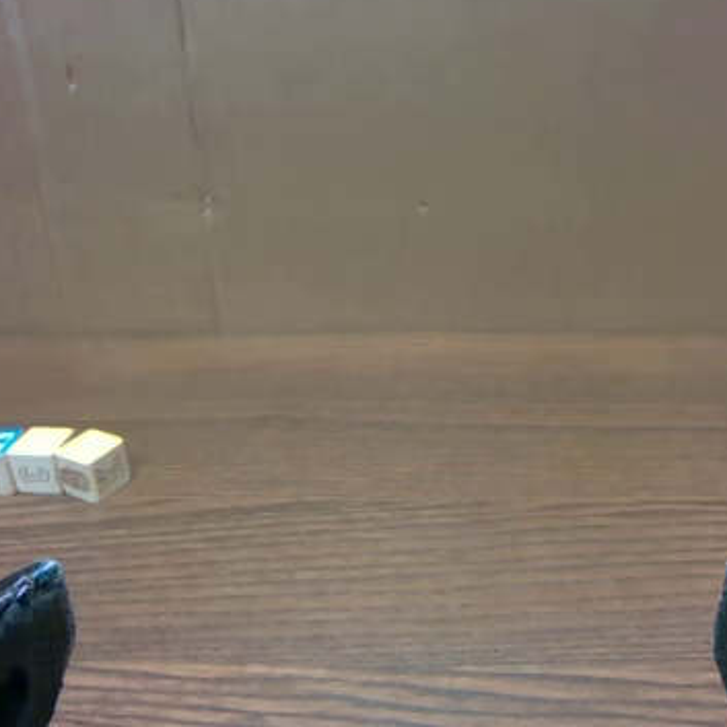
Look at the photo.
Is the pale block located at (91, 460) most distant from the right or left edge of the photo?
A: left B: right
B
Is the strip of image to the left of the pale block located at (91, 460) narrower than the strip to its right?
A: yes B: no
A
